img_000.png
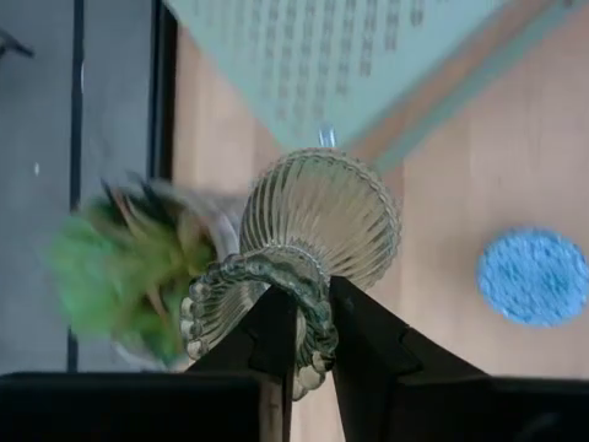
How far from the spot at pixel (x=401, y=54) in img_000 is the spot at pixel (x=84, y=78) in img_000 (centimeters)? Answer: 187.9 centimetres
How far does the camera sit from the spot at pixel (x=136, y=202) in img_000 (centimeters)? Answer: 24.4 centimetres
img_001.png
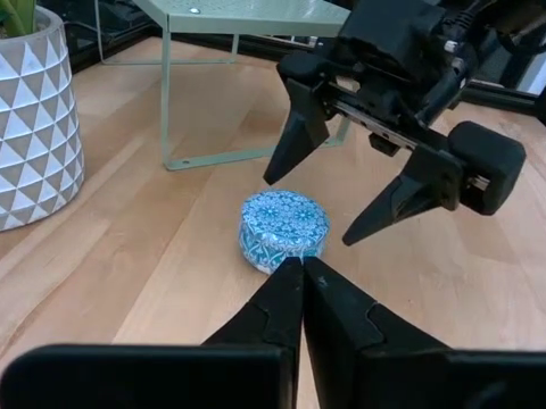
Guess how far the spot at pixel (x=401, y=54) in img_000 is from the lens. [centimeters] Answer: 19.9 centimetres
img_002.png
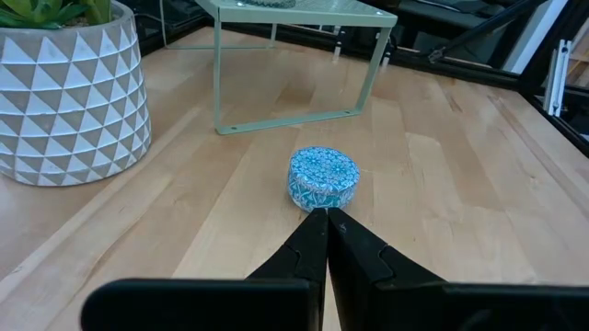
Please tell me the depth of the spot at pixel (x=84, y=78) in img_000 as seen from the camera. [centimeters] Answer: 170.2 centimetres
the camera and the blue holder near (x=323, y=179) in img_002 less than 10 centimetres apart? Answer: no
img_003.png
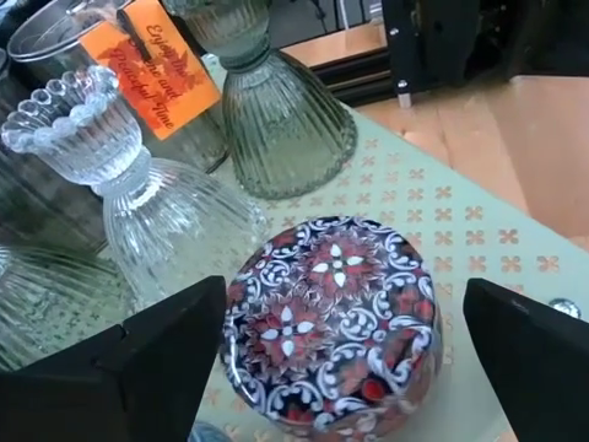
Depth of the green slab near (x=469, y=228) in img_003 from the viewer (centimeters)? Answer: 14.8 centimetres
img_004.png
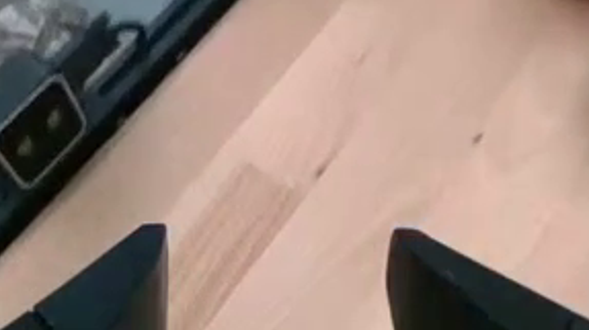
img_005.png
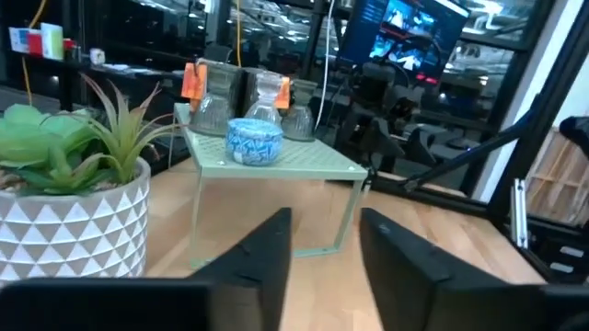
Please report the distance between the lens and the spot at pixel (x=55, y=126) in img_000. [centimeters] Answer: 176.8 centimetres
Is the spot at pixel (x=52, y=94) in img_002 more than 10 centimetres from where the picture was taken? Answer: yes
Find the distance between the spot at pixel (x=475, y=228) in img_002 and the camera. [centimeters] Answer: 28.5 centimetres
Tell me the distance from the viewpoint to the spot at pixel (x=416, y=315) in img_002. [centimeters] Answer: 4.2 centimetres
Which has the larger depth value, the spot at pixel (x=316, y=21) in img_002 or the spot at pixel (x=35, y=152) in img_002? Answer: the spot at pixel (x=316, y=21) in img_002
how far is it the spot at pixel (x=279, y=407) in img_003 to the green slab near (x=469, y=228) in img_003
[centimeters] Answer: 10.0 centimetres
